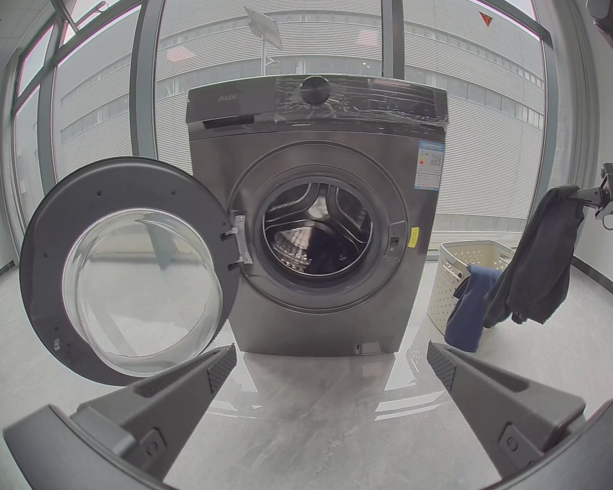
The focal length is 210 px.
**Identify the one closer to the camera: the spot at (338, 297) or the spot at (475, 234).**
The spot at (338, 297).

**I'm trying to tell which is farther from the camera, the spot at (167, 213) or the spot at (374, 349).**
The spot at (374, 349).

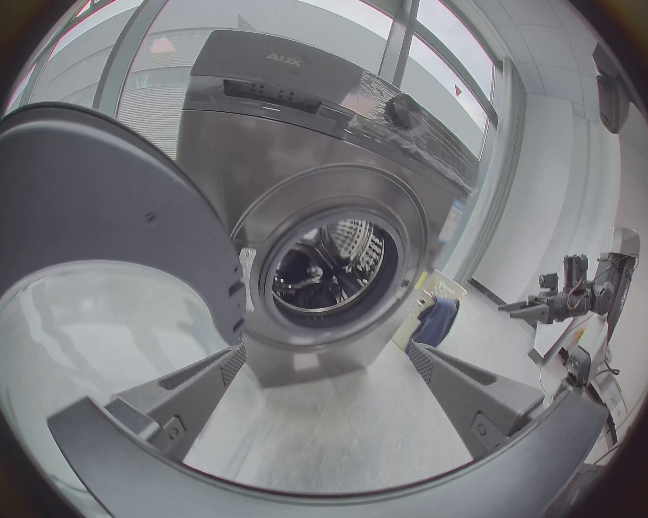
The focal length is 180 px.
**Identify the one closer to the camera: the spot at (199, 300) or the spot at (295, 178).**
The spot at (199, 300).

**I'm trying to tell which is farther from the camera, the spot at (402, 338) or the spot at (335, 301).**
The spot at (402, 338).

